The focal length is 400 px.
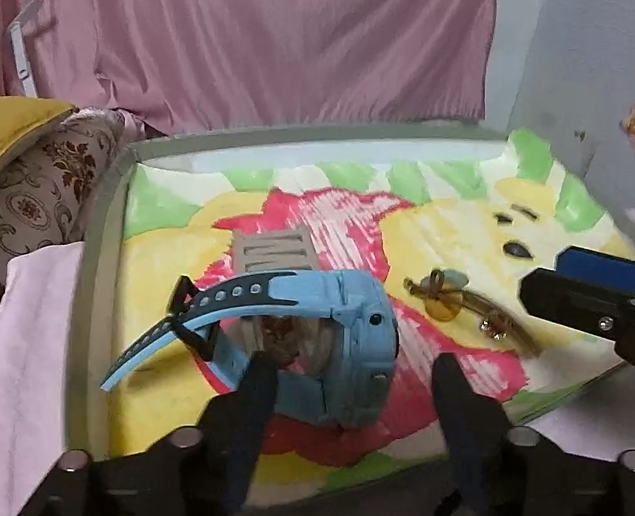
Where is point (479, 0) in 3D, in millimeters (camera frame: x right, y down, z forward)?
(524, -876, 1042)

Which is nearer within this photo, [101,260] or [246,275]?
[246,275]

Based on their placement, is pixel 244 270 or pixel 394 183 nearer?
pixel 244 270

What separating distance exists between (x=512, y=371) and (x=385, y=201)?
152 millimetres

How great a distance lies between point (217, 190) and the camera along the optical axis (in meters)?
0.269

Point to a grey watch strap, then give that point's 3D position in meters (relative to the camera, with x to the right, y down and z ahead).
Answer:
(271, 252), at (-0.016, -0.002, 0.142)

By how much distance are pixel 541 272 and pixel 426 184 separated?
18.2 centimetres

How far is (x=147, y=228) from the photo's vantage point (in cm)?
23.0

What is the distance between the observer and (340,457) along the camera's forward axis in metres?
0.121

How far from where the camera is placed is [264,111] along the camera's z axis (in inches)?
47.78

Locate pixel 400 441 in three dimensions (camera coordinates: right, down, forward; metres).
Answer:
(0.028, 0.064, 0.126)

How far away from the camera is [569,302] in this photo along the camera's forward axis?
11.6 cm

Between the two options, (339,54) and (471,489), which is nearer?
(471,489)

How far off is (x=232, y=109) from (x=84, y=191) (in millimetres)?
663

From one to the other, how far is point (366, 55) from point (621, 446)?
1252 millimetres

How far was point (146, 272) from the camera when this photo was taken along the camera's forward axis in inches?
7.91

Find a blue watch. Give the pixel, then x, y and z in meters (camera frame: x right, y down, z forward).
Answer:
[323,335], at (0.002, 0.025, 0.125)

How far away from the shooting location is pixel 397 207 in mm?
268

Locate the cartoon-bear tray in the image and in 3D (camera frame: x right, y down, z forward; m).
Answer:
(104, 201), at (-0.125, -0.033, 0.205)

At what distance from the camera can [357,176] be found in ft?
0.987
